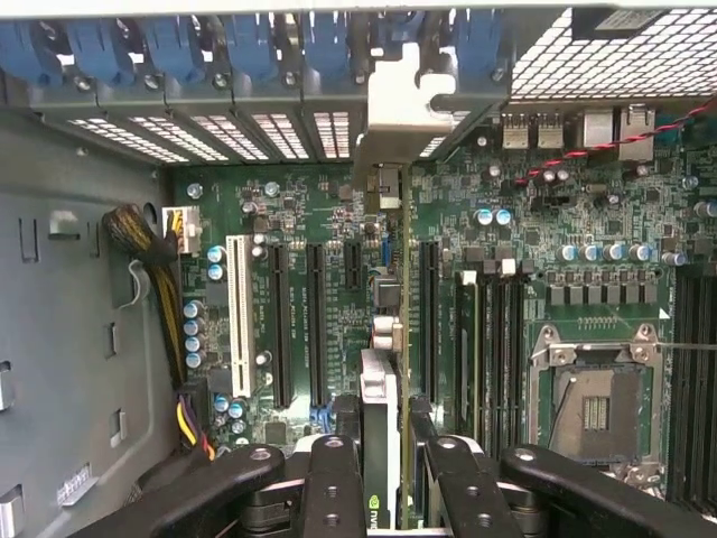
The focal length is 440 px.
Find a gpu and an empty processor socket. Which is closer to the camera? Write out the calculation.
Gpu: pixel (381, 443), depth ≈ 13.4 cm
Empty processor socket: pixel (594, 408), depth ≈ 24.9 cm
Depths: 13.4 < 24.9
Answer: gpu
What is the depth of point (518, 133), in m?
0.223
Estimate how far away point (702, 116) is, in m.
0.216
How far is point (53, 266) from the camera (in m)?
0.151
